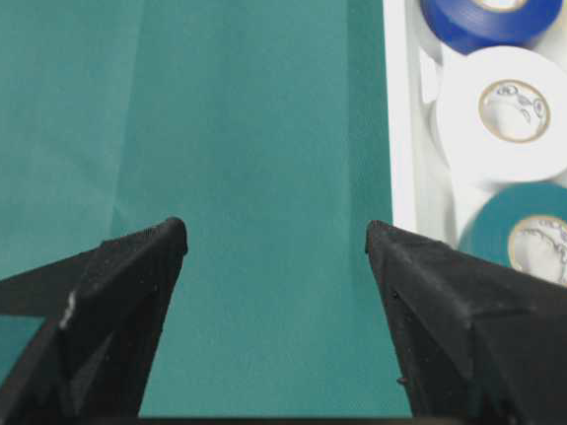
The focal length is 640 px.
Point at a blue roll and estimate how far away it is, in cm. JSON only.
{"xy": [469, 17], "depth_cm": 33.9}
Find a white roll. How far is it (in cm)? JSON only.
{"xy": [512, 112], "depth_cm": 34.1}
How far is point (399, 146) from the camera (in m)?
0.289
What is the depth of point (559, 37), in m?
0.363
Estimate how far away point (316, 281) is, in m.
0.306
